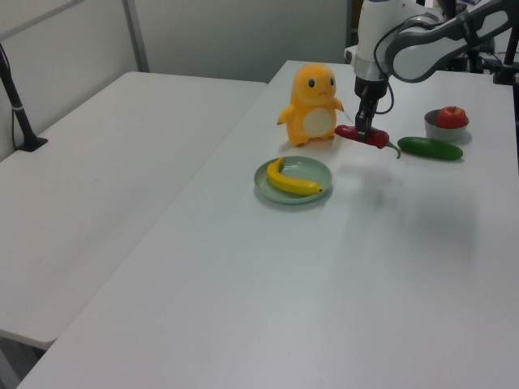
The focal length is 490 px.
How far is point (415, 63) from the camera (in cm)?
93.3
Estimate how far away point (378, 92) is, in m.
1.120
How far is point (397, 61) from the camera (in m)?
0.947
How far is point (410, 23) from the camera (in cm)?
97.7
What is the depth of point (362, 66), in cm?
107.8
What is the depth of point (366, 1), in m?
1.004
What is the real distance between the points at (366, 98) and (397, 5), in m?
0.219
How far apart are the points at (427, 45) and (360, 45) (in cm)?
18.0
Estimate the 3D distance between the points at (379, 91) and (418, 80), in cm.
15.7
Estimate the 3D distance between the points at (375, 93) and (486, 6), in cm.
31.1
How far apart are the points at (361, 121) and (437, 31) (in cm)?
29.1
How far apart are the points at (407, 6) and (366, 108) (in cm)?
24.4
